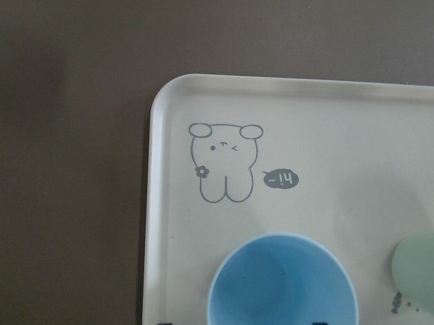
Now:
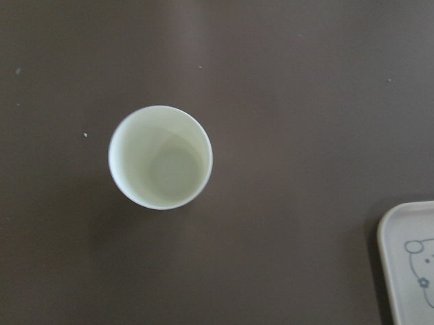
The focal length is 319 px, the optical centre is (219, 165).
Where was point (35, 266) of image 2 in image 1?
out of view
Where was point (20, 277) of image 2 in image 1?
out of view
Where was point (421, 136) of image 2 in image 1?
out of view
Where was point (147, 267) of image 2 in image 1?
out of view
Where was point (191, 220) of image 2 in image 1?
out of view
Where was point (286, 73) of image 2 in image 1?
out of view
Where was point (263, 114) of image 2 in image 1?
out of view
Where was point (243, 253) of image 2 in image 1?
out of view
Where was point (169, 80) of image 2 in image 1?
out of view
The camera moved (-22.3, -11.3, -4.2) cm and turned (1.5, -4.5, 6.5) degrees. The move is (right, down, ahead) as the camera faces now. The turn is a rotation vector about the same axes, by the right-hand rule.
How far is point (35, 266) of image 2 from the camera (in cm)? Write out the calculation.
Same point in image 1: out of view, so can't triangulate
Estimated depth ~ 29.6 cm
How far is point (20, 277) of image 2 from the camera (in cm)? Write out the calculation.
Same point in image 1: out of view, so can't triangulate
Estimated depth ~ 29.4 cm
